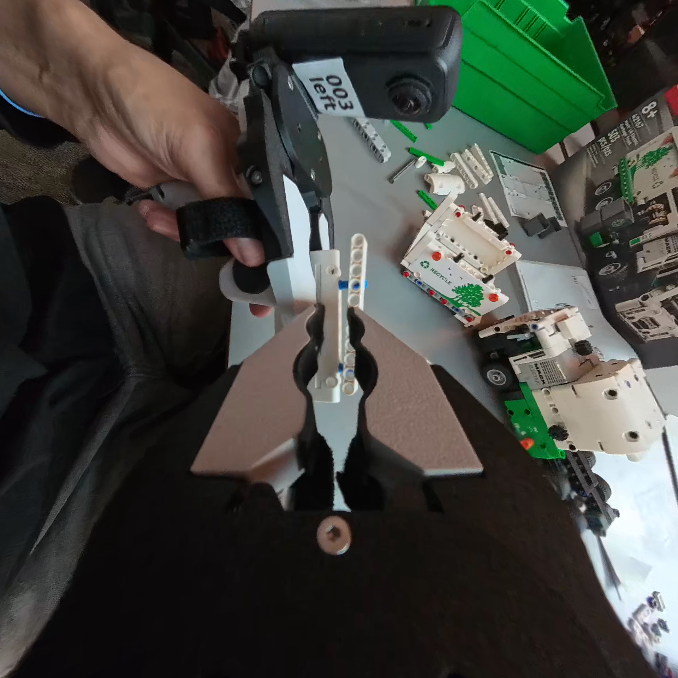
* **the point at column 529, row 69 camera distance:** 375 mm.
* **measured distance the point at column 183, row 448 to the point at column 118, row 407:** 247 mm.
* **3D distance between the point at column 505, row 24 and the point at column 529, row 69:** 73 mm.
* **Distance (the point at column 34, row 652, the point at column 566, row 292):** 526 mm.
* **camera range to the point at column 183, row 448:** 69 mm.
